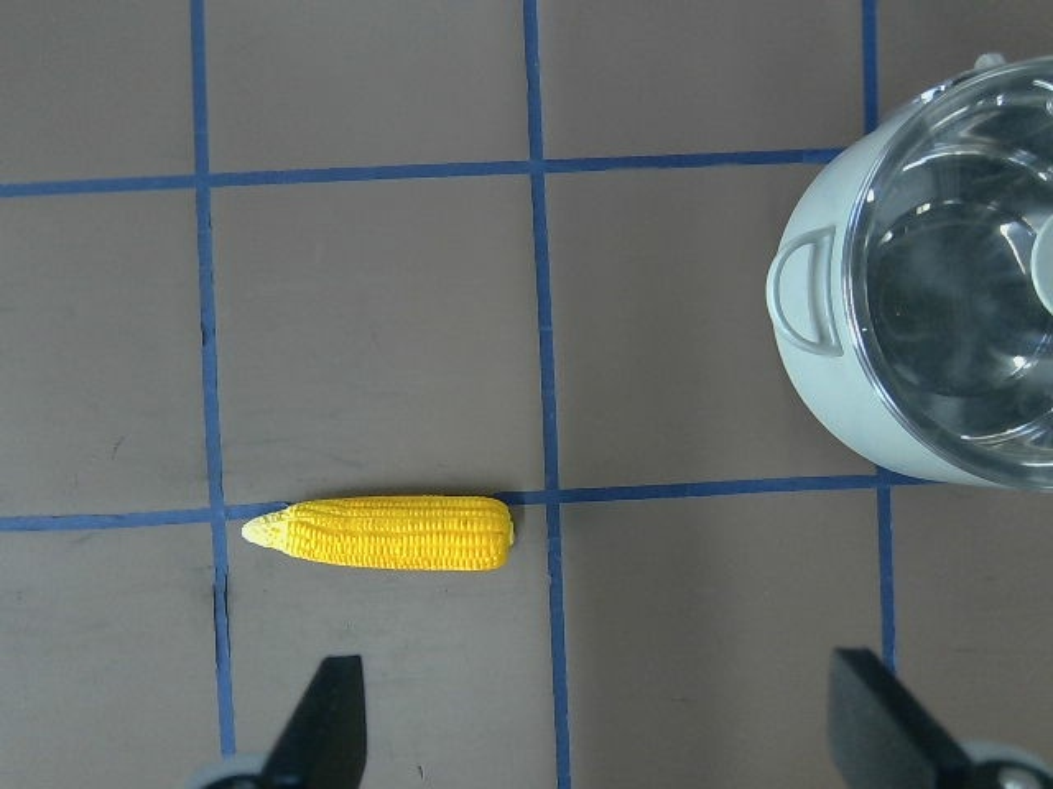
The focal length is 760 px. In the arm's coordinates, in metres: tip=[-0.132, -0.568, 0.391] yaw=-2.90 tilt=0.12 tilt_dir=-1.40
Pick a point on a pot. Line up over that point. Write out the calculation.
Pot: at (912, 272)
Spot straight below the gripper: (544, 482)
Error right in the picture ≈ 0.245 m
Error up in the picture ≈ 0.142 m
Picture right, in the arm's axes = (cos(yaw), sin(yaw)) = (cos(-2.90), sin(-2.90)) = (-0.971, -0.239)
Picture up, in the arm's axes = (-sin(yaw), cos(yaw)) = (0.239, -0.971)
Move = error right · picture right + error up · picture up = 0.245 · (-0.971, -0.239) + 0.142 · (0.239, -0.971) = (-0.204, -0.196) m
New position = tip + move = (-0.132, -0.568) + (-0.204, -0.196) = (-0.336, -0.764) m
Length of the move = √((-0.204)² + (-0.196)²) = 0.283 m
Lined up before moving (within 0.02 m)? 0.283 ≥ 0.02, so no
